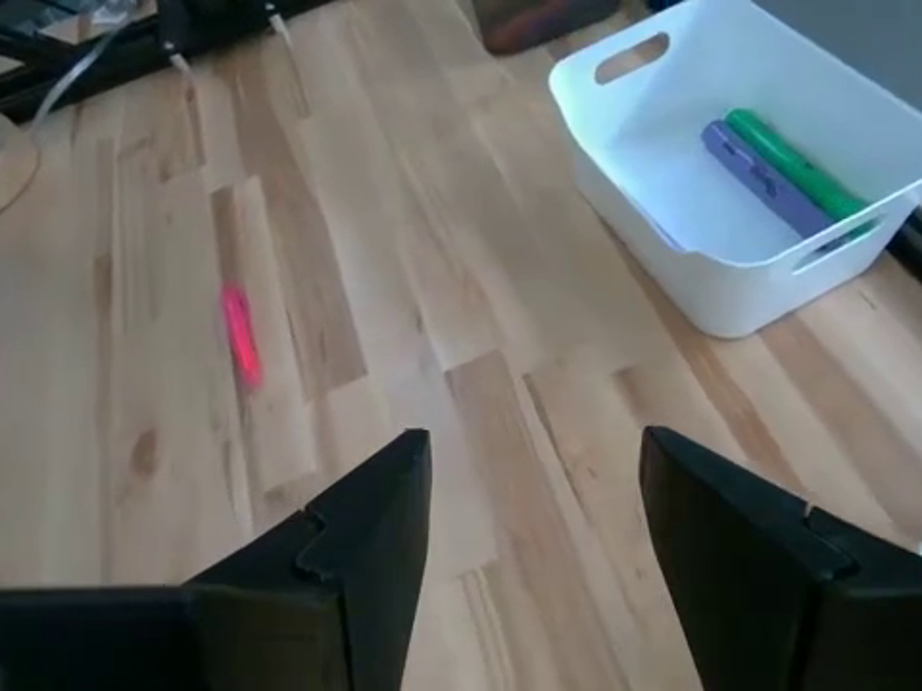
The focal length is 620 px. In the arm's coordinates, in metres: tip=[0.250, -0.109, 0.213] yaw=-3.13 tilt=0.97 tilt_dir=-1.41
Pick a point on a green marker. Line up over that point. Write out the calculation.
Green marker: at (796, 169)
Spot straight below the gripper: (611, 645)
Error right in the image ≈ 0.143 m
Error up in the image ≈ 0.258 m
Image right, in the arm's axes = (cos(yaw), sin(yaw)) = (cos(-3.13), sin(-3.13)) = (-1.000, -0.012)
Image up, in the arm's axes = (-sin(yaw), cos(yaw)) = (0.012, -1.000)
Move = error right × image right + error up × image up = 0.143 × (-1.000, -0.012) + 0.258 × (0.012, -1.000) = (-0.140, -0.260) m
New position = tip + move = (0.250, -0.109) + (-0.140, -0.260) = (0.110, -0.369) m
Distance to move = √((-0.140)² + (-0.260)²) = 0.295 m
Lined up before moving (within 0.02 m)? 0.295 ≥ 0.02, so no
